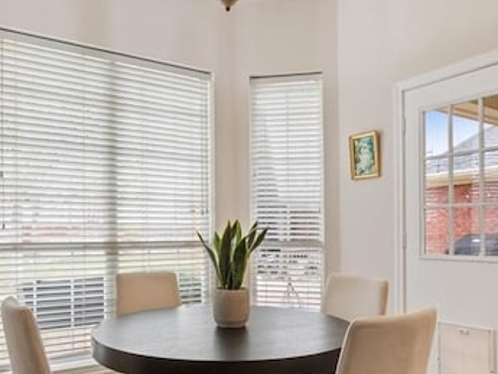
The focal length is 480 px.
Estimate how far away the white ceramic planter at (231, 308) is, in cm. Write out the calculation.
Opposite edges: (231, 289), (231, 328)
Real size ≈ 15.9 cm
Apparent size = 328 - 289 = 39 px
Depth = focal length * real size / apparent size = 480 * 15.9 / 39 = 195.7 cm
